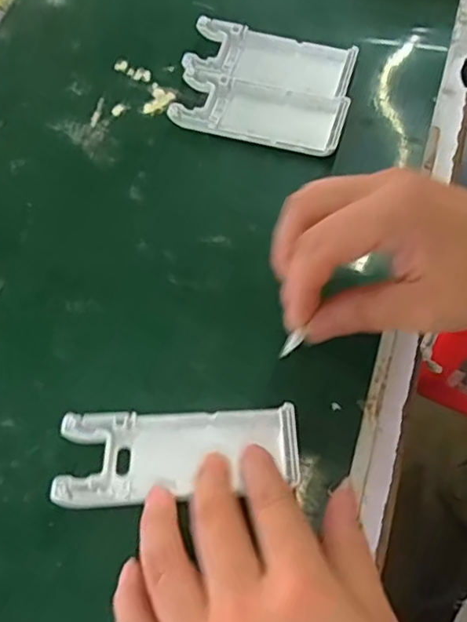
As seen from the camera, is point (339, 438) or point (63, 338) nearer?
point (339, 438)

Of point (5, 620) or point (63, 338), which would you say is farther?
point (63, 338)

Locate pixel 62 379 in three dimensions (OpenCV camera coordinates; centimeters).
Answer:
(-8.5, 3.4, 31.1)

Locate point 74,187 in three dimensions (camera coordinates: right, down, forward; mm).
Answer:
(-93, -73, 362)

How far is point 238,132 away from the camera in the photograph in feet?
1.204

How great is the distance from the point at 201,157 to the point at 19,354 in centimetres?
15.4

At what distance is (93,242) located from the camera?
348 mm

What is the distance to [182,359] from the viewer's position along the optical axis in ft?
1.018

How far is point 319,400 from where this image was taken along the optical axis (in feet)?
0.967

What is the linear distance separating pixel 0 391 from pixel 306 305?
0.163 meters

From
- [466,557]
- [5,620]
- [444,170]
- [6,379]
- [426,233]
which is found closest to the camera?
[426,233]

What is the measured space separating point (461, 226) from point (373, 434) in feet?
0.377

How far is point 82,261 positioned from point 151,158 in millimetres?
77

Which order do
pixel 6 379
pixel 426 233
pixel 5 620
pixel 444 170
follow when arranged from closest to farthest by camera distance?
pixel 426 233, pixel 5 620, pixel 6 379, pixel 444 170

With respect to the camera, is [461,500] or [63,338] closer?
[63,338]

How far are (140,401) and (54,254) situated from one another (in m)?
0.104

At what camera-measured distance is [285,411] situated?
28.3cm

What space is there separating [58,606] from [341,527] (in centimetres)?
12.4

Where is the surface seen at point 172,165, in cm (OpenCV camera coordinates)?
(-3.6, -8.8, 36.4)

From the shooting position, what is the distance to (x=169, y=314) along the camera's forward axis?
0.324 metres

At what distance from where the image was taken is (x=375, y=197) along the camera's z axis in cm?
22.1

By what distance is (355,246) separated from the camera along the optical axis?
0.725 feet

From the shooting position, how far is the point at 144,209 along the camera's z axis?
0.353m
